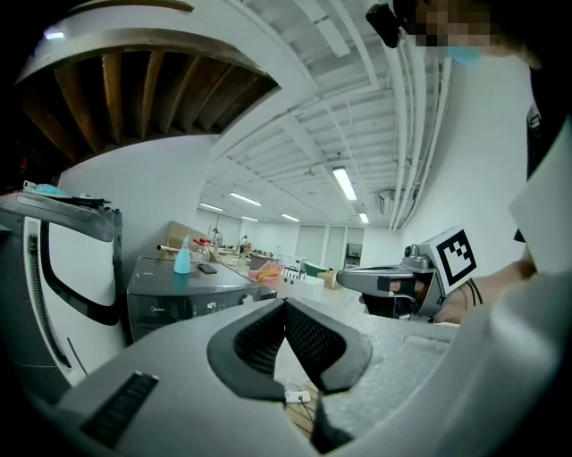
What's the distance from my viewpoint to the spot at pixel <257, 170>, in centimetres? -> 301cm.
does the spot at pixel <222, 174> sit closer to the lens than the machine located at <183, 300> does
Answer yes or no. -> No.
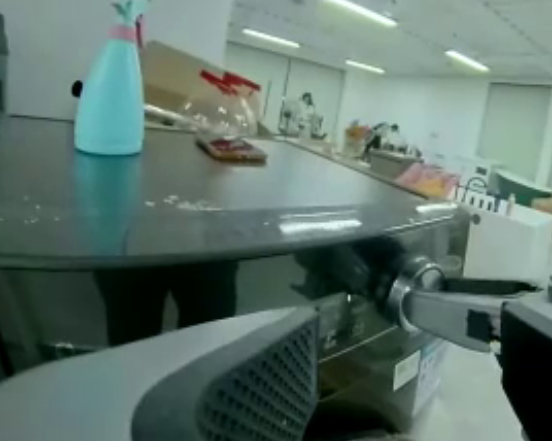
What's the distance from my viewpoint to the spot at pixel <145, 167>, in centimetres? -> 35cm.
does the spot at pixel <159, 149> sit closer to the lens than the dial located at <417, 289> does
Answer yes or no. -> No.
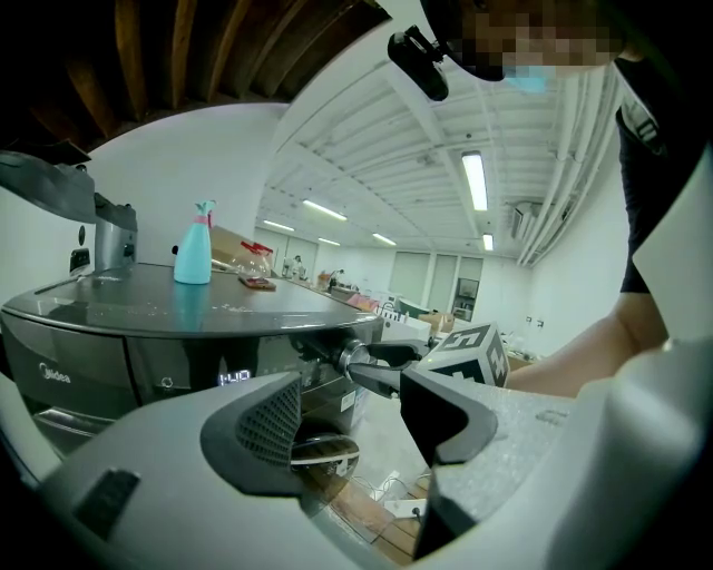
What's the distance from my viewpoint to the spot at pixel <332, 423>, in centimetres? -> 26cm.
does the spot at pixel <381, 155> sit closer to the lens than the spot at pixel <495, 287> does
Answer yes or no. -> Yes.
